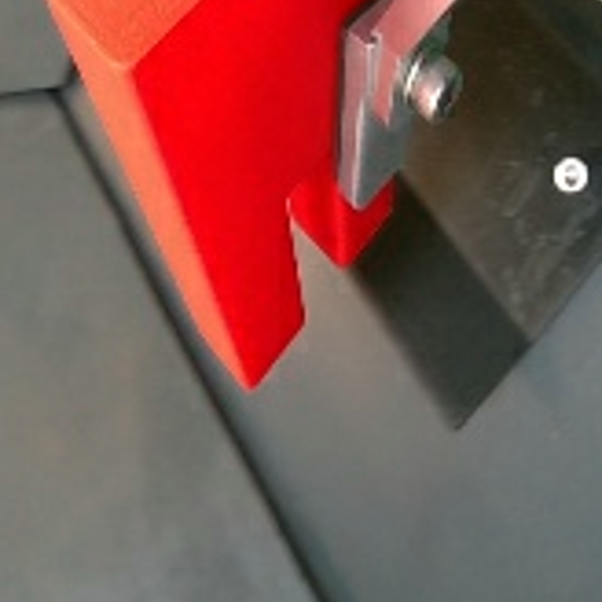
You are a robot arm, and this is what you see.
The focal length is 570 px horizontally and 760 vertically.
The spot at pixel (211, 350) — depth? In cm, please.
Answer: It's 33 cm away.
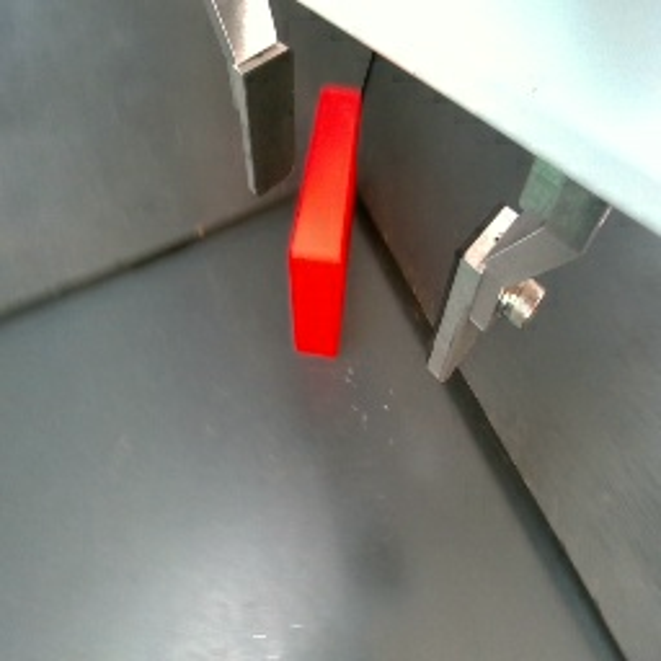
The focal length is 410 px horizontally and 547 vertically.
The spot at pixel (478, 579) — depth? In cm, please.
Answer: It's 18 cm away.
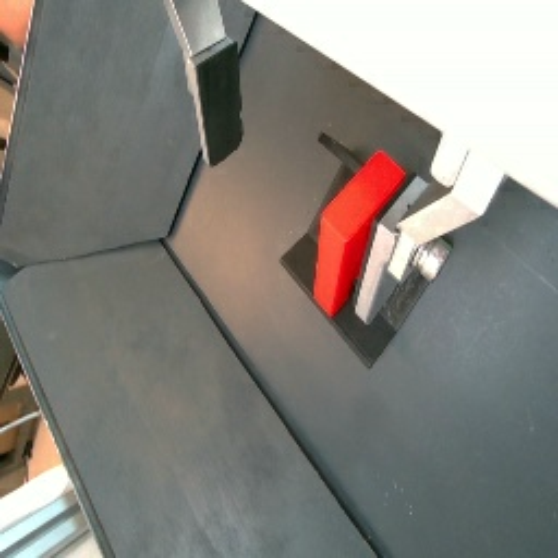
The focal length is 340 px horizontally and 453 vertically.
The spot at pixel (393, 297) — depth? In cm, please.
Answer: It's 32 cm away.
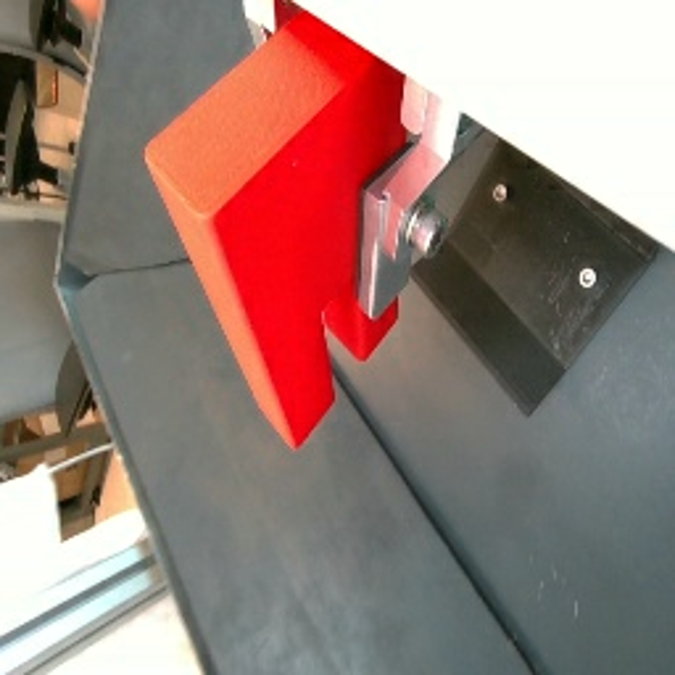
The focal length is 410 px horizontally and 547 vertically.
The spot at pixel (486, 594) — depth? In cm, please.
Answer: It's 34 cm away.
